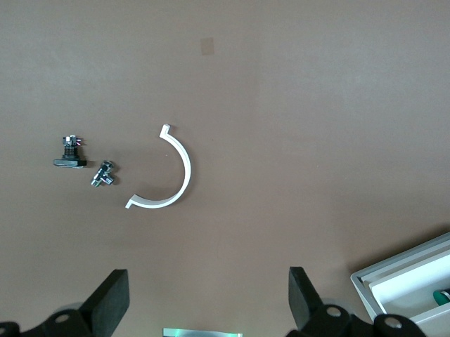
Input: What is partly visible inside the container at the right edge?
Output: A green object is in the pale container.
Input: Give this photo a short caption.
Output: Small parts on a plain tabletop
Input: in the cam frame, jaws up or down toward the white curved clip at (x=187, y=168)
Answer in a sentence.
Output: In image space, the end effector points at the white curved clip at (x=187, y=168) after moving up.
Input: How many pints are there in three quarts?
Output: Six pints
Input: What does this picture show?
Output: A plain brownish surface holds a white curved piece and two small dark parts, with black gripper fingers at the bottom and part of a pale tray at the right.
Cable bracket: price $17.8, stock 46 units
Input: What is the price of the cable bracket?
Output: The cable bracket costs $17.8.
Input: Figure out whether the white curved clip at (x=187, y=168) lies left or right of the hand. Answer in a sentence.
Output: From the hand's current position, the white curved clip at (x=187, y=168) is to the left.
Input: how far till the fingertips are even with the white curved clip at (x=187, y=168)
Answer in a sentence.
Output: In the pointing direction, the distance still to close between the jaws and the white curved clip at (x=187, y=168) is 0.384 m.
